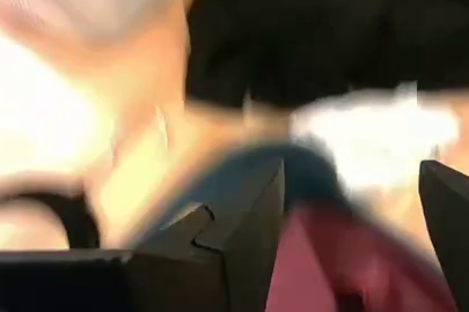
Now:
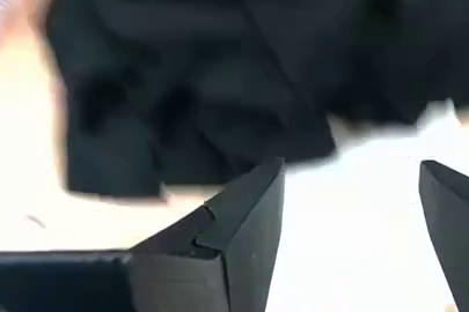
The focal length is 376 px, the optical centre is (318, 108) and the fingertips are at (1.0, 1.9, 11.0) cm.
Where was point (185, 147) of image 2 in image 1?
[268, 83]
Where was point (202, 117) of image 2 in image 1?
[278, 70]
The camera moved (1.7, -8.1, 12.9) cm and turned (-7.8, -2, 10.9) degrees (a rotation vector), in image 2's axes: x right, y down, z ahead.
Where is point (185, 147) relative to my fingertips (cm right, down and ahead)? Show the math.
In image 1: (268, 83)
Lens distortion: small
Corrected for the turn = (268, 83) rotated by (7.8, 2, -10.9) degrees = (272, 40)
Shift in y = 40 - 147 = -107 px
Pixels from centre = 40 - 108 = -68 px
Depth = (focal length * move down - pixels from centre * move ahead) / shift = (376 * (-8.1) - (-68) * 12.9) / (-107) = (-3045.6 - (-877.2)) / (-107) = -2168.4 / (-107) = 20.3 cm
Right of the camera = (x - centre x) * depth / focal length = (185 - 318) * 20.3 / 376 = -7.2 cm
Down from the camera = (y - centre y) * depth / focal length = (147 - 108) * 20.3 / 376 = 2.1 cm
Offset = (right, down, depth) - fingertips = (-7.2, 2.1, 20.3) - (1.0, 1.9, 11.0) = (-8.2, 0.2, 9.3) cm
Would closing now pinch that exact spot? no
